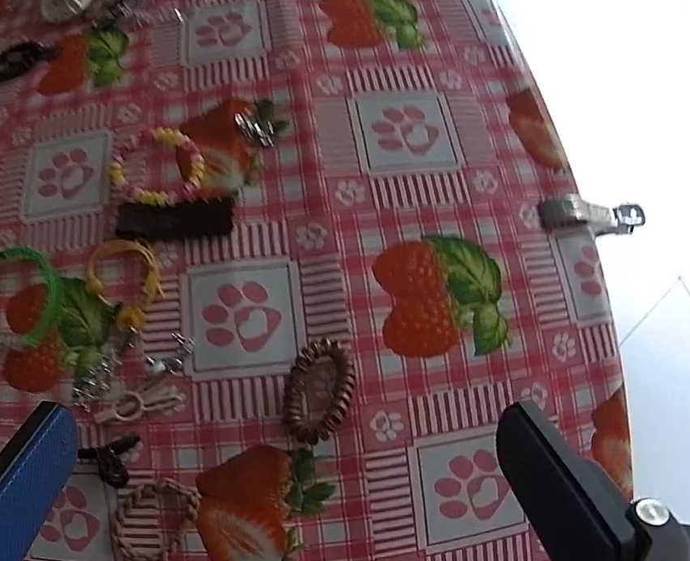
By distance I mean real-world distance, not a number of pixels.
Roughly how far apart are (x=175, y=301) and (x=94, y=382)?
75mm

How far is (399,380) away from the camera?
29.6 cm

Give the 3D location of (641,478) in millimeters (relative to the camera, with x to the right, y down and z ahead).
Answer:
(633, 410, 849)

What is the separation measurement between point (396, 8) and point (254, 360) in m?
0.322

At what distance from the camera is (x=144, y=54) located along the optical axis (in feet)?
1.189

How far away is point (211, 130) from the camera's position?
34.0cm

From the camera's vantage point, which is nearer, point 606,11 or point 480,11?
point 480,11

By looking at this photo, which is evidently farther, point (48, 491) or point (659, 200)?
point (659, 200)

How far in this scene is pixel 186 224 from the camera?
1.017ft

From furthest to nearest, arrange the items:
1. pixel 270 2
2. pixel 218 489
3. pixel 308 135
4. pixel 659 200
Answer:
pixel 659 200 > pixel 270 2 > pixel 308 135 > pixel 218 489

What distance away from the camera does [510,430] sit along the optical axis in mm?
106

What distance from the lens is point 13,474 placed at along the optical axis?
0.074 meters

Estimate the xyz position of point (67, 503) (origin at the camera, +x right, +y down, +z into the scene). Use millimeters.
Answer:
(-171, 144, 256)

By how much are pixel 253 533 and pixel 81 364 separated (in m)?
0.152

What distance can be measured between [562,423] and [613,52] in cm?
132.7

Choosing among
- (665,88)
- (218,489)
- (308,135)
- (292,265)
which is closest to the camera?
(218,489)

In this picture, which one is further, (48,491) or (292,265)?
(292,265)

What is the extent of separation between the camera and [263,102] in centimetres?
35.0

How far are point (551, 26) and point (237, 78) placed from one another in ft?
3.973

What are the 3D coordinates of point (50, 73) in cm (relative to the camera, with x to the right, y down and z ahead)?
(-25.5, -18.3, 35.4)

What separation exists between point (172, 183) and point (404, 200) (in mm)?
160

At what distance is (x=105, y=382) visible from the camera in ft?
0.923

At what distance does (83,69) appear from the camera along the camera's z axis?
355 mm
